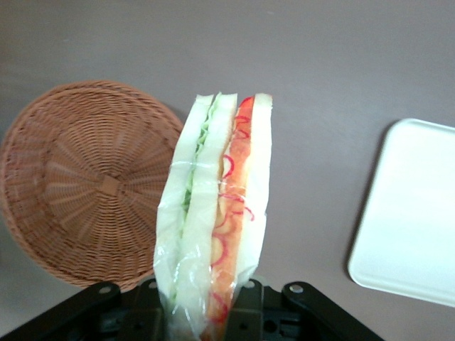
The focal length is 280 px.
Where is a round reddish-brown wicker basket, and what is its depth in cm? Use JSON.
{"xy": [87, 150], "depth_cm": 41.1}
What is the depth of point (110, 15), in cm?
40.0
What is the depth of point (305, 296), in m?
0.105
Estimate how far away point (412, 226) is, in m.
0.424
